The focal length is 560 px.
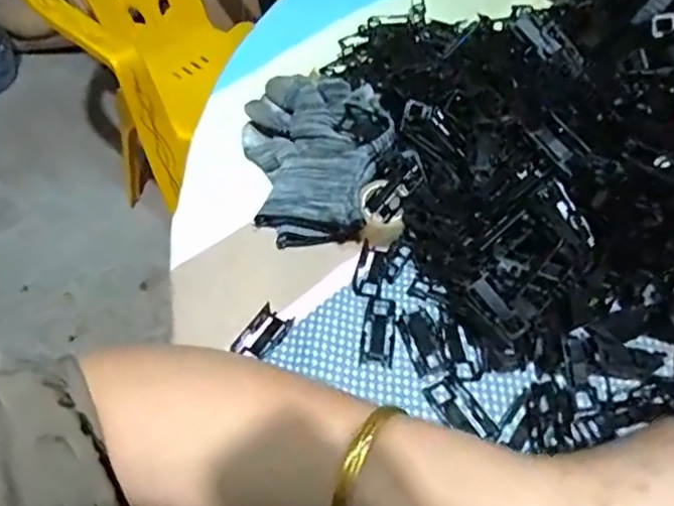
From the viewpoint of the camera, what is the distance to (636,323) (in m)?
0.321

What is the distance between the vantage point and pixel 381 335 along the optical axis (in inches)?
12.73

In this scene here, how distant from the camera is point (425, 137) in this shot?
0.371 m

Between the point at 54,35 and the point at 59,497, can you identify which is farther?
the point at 54,35

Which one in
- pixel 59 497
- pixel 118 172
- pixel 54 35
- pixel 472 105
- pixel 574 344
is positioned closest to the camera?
pixel 59 497

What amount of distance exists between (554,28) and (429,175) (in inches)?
5.54

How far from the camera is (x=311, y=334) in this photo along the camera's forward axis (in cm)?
32.4

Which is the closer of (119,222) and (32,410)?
(32,410)

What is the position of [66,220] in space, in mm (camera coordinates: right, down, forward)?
(-771, -94, 1584)

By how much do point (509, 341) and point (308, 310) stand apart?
11.5 centimetres

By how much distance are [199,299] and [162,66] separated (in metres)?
1.143

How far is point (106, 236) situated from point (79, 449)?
4.883ft

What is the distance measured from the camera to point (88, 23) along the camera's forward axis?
3.293 feet

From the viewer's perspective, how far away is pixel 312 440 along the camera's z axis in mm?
227

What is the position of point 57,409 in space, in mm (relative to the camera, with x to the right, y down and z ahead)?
(-113, 63, 223)

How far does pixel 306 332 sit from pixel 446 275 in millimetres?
92

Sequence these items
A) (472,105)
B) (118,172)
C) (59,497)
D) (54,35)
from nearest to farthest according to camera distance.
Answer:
1. (59,497)
2. (472,105)
3. (118,172)
4. (54,35)

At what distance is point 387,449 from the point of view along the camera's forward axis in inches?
8.92

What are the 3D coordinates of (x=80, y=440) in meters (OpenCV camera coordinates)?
(-0.104, 0.076, 0.224)

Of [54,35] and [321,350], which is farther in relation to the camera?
[54,35]

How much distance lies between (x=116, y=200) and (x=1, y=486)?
4.783 ft

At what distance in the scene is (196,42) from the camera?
4.517 feet

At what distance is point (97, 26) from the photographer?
1019mm
